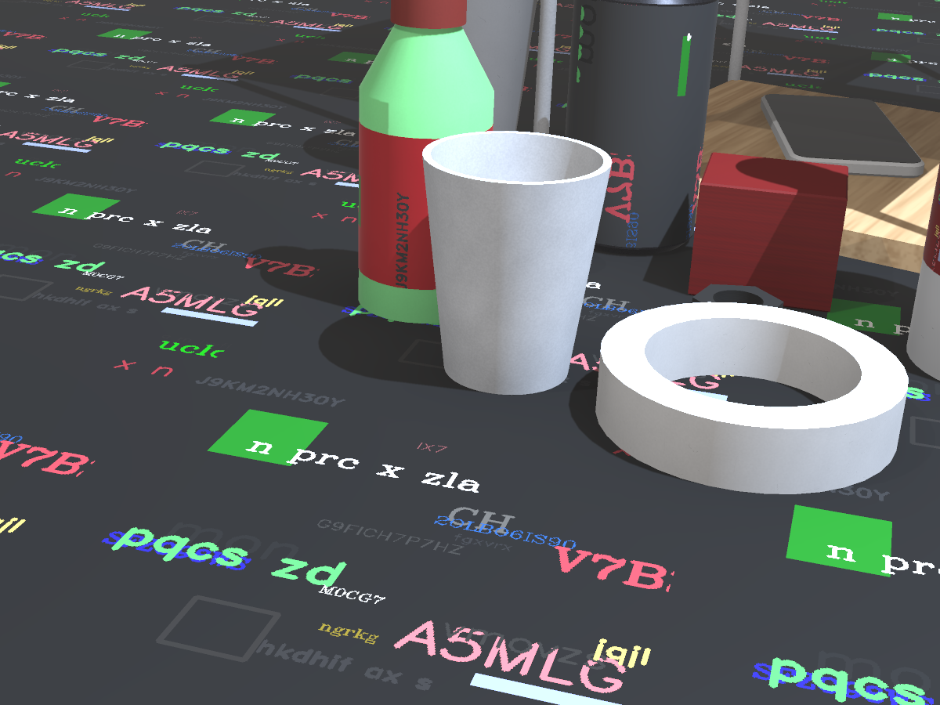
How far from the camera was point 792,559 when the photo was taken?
1.354 ft

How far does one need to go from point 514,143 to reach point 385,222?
6.4 cm

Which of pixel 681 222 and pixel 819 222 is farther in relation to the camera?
pixel 681 222

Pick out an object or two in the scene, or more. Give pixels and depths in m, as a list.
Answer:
- phone (840, 135): 0.786 m

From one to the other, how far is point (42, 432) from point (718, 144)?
455 mm

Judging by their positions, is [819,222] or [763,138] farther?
[763,138]

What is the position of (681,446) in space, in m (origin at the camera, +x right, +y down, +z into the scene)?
(0.070, 0.031, 0.452)

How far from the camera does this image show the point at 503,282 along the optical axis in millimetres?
485

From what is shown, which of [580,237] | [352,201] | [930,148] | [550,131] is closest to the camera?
[580,237]

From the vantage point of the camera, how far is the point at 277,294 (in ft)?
1.938

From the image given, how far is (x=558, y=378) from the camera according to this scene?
0.516m

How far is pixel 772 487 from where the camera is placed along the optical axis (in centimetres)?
44.8

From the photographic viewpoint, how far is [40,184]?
71.9 cm

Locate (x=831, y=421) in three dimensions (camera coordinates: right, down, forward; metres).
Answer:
(0.117, 0.022, 0.444)

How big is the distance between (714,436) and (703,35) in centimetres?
24.3

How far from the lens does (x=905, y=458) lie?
0.474 m

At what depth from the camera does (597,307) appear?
0.591m

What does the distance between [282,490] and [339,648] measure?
0.281 feet
